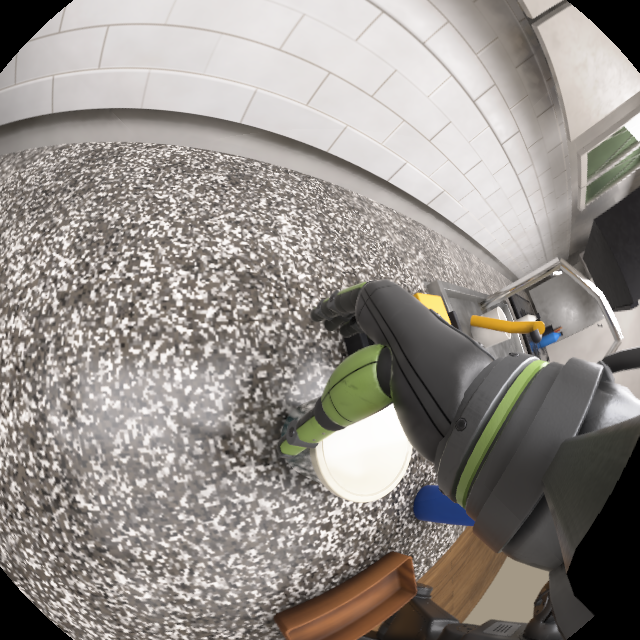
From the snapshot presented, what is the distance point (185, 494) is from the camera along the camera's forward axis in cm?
14.8

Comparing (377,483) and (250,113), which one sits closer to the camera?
(377,483)

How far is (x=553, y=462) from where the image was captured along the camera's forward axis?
25 mm

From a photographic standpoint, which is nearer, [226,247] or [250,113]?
[226,247]

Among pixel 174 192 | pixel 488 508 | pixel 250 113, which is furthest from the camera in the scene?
pixel 250 113

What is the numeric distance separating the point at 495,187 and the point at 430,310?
970 millimetres

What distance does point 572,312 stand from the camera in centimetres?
139.1

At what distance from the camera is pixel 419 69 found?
0.283m

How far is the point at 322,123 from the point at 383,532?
735 millimetres

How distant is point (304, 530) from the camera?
18.3 centimetres

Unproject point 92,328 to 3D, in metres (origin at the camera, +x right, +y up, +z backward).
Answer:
(-0.210, -0.008, -0.155)

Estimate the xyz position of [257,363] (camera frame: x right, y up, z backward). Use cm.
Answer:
(-6.3, -4.4, -23.8)

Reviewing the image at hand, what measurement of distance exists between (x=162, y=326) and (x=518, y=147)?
3.365ft

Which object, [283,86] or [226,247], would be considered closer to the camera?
[226,247]

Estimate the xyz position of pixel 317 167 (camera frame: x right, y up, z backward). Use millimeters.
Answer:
(-7, 424, -587)

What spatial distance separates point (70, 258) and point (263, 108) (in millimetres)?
437

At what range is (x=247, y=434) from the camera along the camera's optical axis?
0.203 metres

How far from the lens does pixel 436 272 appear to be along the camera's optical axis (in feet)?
1.869

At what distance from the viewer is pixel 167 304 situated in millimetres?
208

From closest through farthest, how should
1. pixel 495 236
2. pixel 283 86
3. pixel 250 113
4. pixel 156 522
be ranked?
pixel 156 522 → pixel 283 86 → pixel 250 113 → pixel 495 236

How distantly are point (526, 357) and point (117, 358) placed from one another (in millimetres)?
268

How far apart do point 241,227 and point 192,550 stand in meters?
0.367

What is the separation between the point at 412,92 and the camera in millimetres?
343
